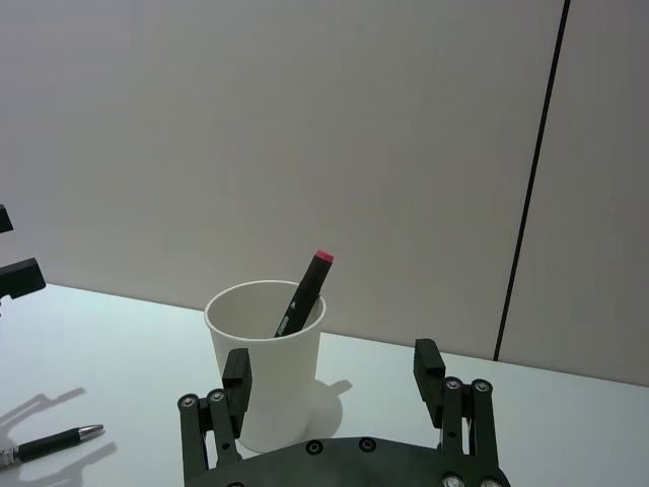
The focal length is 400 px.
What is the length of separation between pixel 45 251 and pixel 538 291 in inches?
23.75

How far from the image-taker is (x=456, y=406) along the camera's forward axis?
5.23 inches

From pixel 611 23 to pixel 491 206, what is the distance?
0.158m

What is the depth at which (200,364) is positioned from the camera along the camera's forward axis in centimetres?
40.5

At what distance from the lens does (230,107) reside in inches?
15.64

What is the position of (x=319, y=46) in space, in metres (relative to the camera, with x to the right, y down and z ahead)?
(-0.002, -0.176, 0.354)

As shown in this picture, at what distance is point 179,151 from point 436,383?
14.88 inches

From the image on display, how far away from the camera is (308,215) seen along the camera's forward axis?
416mm

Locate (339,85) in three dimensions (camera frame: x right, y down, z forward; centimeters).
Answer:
(1.5, -14.4, 36.2)

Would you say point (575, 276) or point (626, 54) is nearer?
point (626, 54)

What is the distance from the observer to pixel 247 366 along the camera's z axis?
0.155 m

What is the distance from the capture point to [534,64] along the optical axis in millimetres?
314

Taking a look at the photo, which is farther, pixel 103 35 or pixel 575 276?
pixel 103 35

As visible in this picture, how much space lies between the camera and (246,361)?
6.05 inches

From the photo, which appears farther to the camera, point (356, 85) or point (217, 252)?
point (217, 252)

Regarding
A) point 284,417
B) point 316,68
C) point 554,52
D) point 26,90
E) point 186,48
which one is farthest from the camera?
point 26,90

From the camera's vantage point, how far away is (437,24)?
0.324 meters

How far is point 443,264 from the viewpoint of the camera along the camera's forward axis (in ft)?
1.293

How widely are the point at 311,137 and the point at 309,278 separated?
0.504 ft

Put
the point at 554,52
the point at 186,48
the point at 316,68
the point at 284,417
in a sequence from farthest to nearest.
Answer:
the point at 186,48 > the point at 316,68 > the point at 554,52 > the point at 284,417

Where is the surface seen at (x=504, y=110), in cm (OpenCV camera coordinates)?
(15.2, -11.2, 33.2)

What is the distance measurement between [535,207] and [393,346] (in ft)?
0.655

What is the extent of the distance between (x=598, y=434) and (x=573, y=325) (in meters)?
0.099
